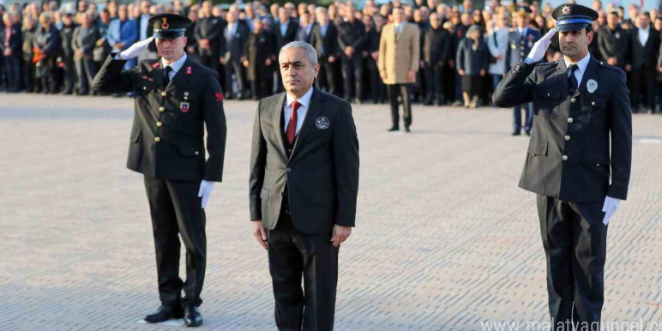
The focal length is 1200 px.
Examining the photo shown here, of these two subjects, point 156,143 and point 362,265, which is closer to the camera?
point 156,143

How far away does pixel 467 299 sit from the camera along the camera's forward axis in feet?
25.2

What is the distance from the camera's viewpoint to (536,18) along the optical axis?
2090cm

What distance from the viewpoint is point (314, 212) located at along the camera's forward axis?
5.79 meters

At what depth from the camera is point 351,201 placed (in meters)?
5.80

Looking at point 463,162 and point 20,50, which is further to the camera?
point 20,50

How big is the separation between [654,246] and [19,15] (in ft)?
64.0

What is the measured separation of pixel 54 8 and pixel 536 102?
2295 centimetres

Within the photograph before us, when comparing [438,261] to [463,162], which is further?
[463,162]

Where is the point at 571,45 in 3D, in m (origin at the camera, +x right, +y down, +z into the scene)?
(1.24, -0.62, 6.18)

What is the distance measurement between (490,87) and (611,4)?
264 centimetres

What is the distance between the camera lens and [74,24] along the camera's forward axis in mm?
24974

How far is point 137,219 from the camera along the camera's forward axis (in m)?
10.5

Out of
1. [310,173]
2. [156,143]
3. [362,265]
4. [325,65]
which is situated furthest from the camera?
[325,65]

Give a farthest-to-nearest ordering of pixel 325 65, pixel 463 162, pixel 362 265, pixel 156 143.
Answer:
pixel 325 65 > pixel 463 162 > pixel 362 265 > pixel 156 143

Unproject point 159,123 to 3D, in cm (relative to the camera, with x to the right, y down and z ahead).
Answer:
(-103, -25, 719)

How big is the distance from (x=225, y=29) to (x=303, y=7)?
1647 mm

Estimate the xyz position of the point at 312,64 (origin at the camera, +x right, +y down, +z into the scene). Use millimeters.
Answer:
(-88, -483, 5738)

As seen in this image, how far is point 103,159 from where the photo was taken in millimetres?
14543

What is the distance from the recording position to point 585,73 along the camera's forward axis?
623 cm

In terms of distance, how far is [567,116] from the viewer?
625 cm

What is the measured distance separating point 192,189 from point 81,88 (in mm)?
18264

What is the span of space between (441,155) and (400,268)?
21.3 ft
